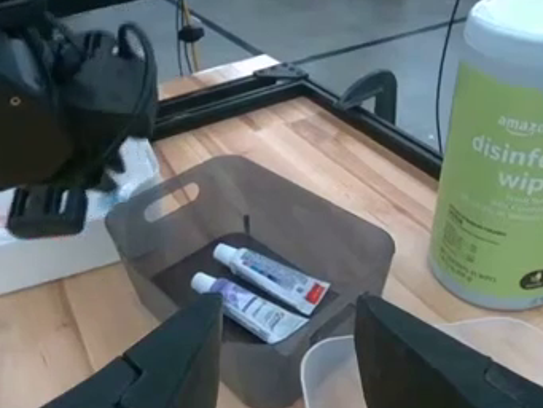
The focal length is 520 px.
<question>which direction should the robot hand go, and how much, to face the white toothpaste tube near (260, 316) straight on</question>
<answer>left 0 centimeters, down 15 centimeters</answer>
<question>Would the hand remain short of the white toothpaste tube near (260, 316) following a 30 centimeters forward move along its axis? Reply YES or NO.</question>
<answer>NO</answer>
